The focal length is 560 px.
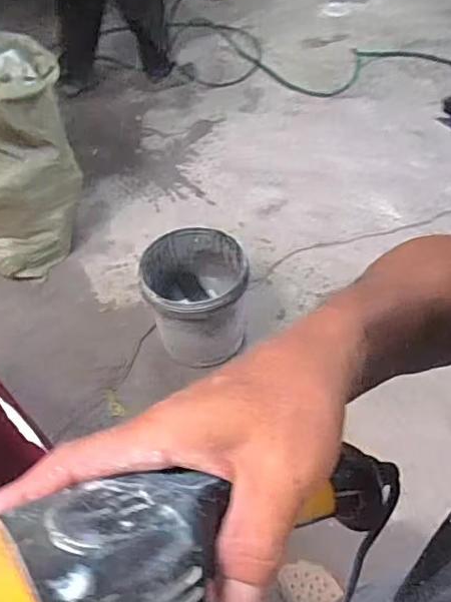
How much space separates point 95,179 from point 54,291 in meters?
0.57

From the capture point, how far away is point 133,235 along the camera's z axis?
6.655 ft

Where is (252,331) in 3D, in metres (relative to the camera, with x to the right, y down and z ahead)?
(0.075, 0.098, 1.779)

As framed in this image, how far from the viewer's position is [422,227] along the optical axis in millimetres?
2037

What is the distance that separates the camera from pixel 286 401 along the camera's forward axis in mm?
225

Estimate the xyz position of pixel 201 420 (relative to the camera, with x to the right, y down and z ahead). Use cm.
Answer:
(-1.0, 4.8, 22.2)

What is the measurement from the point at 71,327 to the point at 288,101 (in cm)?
144.9

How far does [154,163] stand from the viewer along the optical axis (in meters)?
2.32

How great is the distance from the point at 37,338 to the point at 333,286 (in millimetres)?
948

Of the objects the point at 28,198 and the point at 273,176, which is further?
the point at 273,176

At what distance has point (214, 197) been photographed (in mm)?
2180

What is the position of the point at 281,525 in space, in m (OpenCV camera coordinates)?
(0.020, 0.084, 0.207)

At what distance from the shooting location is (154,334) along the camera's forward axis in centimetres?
174.3

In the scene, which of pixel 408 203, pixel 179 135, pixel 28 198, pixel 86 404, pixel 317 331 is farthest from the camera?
pixel 179 135

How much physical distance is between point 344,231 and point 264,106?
85.2cm

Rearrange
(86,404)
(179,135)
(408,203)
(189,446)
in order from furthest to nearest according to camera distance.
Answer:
(179,135) > (408,203) > (86,404) > (189,446)

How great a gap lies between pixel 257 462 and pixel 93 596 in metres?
0.08

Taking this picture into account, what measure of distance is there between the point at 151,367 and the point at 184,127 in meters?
1.23

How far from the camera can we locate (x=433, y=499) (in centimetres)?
142.6

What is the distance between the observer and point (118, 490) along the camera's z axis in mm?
213

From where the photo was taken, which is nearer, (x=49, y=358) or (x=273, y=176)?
(x=49, y=358)

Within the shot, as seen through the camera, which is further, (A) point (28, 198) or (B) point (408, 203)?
(B) point (408, 203)

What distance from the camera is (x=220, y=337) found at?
5.216ft
